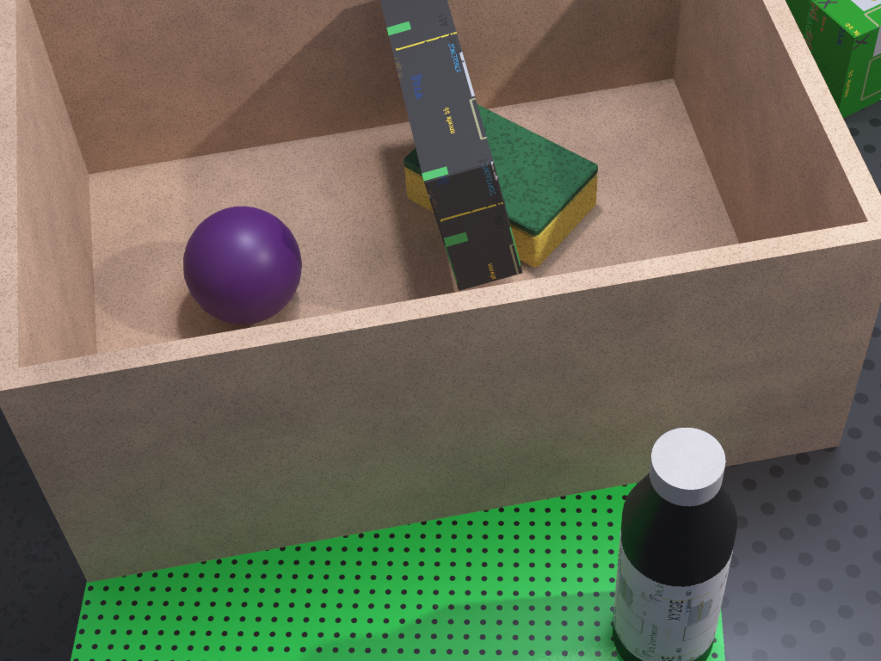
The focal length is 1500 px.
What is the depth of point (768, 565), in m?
0.758
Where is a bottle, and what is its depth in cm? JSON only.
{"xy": [674, 552], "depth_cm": 63.2}
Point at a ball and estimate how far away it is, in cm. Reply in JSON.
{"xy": [242, 265], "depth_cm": 81.7}
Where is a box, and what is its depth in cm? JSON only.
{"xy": [451, 142], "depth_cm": 77.1}
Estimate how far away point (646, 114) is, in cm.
95.2
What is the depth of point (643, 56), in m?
0.951
